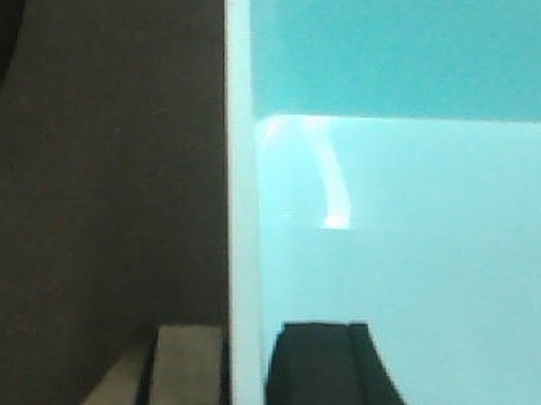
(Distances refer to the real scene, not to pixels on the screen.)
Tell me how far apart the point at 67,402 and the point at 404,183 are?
0.277 metres

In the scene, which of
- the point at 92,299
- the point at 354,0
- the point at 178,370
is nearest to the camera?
the point at 178,370

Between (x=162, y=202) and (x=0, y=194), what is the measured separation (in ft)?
0.340

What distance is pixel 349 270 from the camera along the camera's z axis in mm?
231

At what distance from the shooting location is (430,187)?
0.762ft

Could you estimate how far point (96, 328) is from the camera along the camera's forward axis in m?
0.463

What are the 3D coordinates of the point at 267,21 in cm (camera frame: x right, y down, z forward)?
(-0.1, -5.1, 22.2)

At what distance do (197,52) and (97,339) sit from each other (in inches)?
9.03

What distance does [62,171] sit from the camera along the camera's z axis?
519 millimetres

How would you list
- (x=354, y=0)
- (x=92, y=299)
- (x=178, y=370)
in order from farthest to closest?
(x=92, y=299)
(x=354, y=0)
(x=178, y=370)

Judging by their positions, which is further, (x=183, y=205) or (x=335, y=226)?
(x=183, y=205)

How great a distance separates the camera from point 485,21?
0.743ft

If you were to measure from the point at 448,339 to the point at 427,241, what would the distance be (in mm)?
27

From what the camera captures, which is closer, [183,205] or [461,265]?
[461,265]

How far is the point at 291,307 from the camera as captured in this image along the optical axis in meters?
0.231

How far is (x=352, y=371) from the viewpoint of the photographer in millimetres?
99

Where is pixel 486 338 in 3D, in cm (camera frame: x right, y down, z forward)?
(5.8, 3.6, 22.1)

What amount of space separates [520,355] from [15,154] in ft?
1.286

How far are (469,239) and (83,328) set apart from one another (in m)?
0.292

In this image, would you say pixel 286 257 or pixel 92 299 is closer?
pixel 286 257

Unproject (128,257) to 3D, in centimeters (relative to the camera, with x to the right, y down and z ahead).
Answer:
(-8.6, 3.3, 48.8)

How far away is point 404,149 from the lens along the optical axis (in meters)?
0.237

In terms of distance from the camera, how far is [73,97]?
553 mm
